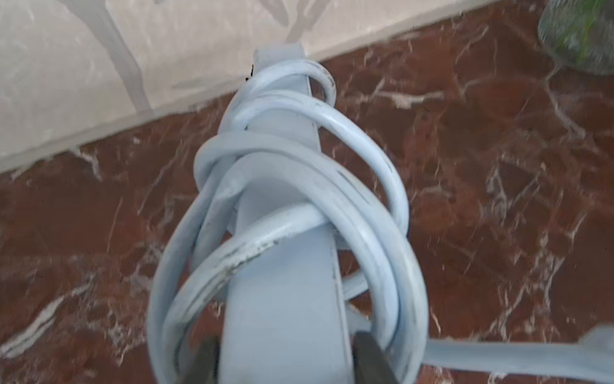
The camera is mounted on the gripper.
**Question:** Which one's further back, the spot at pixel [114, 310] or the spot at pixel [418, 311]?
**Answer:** spot at pixel [114, 310]

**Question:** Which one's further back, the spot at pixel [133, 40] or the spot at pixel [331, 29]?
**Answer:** spot at pixel [331, 29]

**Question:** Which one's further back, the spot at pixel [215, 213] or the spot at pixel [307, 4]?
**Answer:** spot at pixel [307, 4]

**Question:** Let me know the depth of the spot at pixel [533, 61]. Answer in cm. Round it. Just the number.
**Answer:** 54

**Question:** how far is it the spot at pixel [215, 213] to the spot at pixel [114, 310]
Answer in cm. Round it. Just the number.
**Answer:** 33

